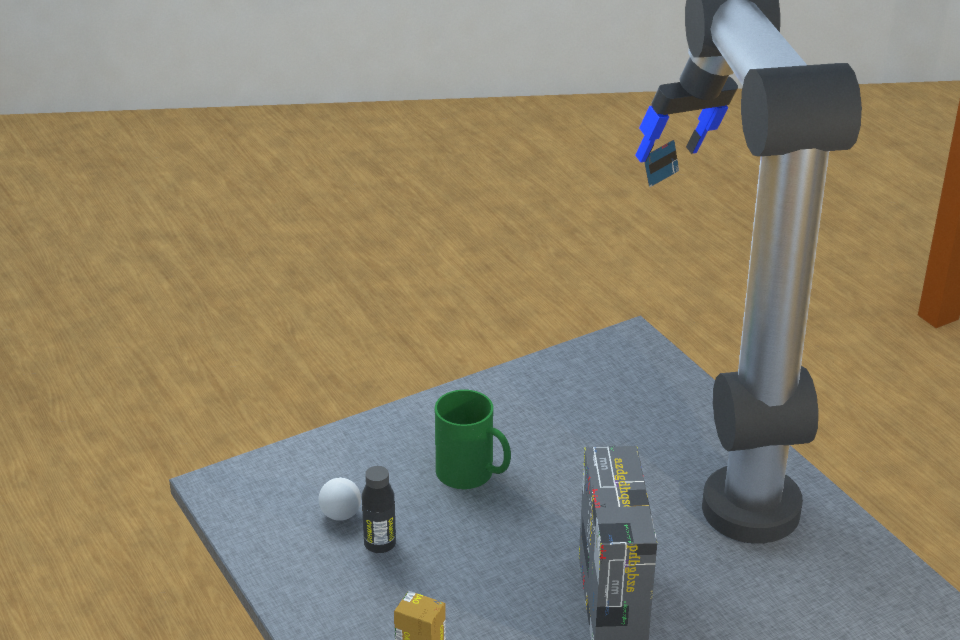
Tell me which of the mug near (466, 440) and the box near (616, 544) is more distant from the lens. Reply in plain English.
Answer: The mug is the more distant one.
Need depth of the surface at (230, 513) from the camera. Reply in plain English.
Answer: Maybe 218 cm.
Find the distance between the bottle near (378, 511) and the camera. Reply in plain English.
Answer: It's about 207 cm away.
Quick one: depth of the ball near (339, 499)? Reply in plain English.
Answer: Approximately 213 cm.
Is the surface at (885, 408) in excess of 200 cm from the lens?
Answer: yep
